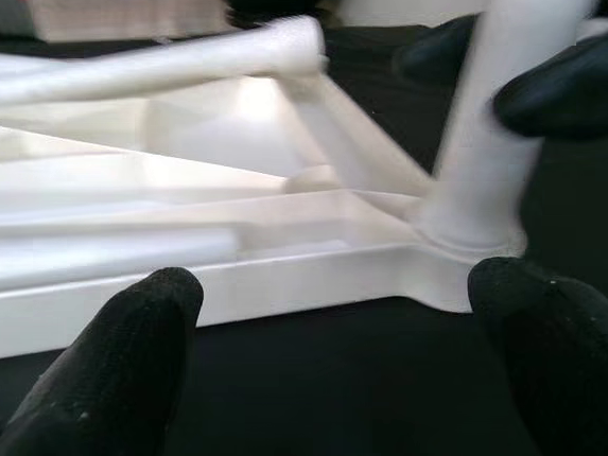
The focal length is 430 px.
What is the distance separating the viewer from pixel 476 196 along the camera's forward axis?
18.9 cm

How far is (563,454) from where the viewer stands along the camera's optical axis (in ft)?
0.226

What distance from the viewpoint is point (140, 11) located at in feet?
3.435

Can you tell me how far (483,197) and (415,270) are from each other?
0.046m

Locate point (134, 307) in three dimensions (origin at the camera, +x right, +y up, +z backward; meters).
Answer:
(-0.029, -0.014, -0.075)

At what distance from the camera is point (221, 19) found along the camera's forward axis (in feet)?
3.589

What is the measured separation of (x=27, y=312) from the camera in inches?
6.42

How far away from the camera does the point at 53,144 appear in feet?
0.820

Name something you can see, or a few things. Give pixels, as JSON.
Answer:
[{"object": "upturned white plastic tabletop", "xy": [210, 297]}, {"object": "white leg", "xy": [496, 126]}]

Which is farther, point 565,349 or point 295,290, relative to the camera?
point 295,290

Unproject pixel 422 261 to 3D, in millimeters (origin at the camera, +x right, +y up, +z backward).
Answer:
(57, -16, -205)

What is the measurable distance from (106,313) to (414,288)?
164mm

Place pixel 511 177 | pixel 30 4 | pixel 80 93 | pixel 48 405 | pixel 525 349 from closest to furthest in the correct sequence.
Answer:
pixel 48 405, pixel 525 349, pixel 511 177, pixel 80 93, pixel 30 4

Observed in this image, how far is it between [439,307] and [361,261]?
0.049 m

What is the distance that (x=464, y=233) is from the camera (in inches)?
7.76

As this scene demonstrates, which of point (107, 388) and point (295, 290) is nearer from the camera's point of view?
point (107, 388)

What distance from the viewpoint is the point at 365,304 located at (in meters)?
0.215

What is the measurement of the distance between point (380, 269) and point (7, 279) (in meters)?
0.155
